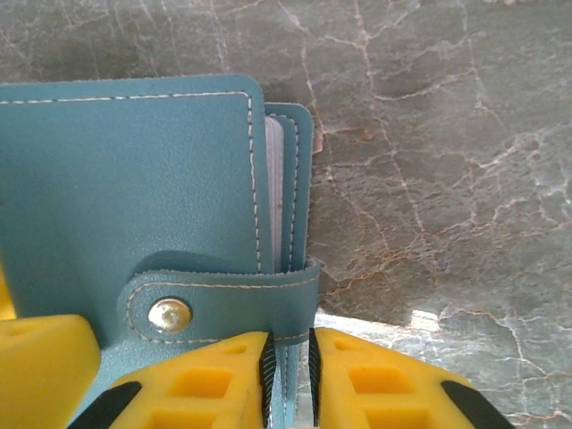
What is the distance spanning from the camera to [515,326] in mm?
94

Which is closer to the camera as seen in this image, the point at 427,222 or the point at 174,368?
the point at 174,368

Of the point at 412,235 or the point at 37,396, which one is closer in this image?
the point at 37,396

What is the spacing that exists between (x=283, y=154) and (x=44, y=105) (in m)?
0.052

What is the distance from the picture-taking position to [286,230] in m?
0.089

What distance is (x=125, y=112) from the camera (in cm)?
7.2

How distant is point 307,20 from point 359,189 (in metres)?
0.043

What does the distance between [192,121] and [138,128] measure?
1.2 centimetres

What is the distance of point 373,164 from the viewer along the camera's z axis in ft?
0.292

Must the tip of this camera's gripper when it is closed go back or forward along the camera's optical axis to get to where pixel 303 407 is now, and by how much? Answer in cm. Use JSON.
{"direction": "forward", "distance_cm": 2.3}

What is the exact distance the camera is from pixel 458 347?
9.9cm

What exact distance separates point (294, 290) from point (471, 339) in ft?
0.176

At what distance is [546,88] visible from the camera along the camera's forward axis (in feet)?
0.251

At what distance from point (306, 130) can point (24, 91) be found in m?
0.060

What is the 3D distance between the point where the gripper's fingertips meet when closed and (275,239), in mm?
29

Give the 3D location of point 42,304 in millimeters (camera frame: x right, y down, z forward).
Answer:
(-63, 24, 88)

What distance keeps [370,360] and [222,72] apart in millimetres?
77

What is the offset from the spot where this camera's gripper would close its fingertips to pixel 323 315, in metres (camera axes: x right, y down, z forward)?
(0.010, -0.004, 0.011)

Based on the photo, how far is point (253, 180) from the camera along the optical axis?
7.7 cm

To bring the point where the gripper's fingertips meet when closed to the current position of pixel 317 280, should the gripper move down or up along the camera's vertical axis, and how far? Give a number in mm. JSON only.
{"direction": "up", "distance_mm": 17}

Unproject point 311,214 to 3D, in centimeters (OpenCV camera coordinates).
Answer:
(0.6, 0.1, 9.6)

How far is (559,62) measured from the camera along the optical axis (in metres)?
0.075

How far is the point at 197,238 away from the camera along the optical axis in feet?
0.265

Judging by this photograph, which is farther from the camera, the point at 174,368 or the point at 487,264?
the point at 487,264

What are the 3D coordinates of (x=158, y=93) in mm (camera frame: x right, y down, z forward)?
(-27, -24, 71)
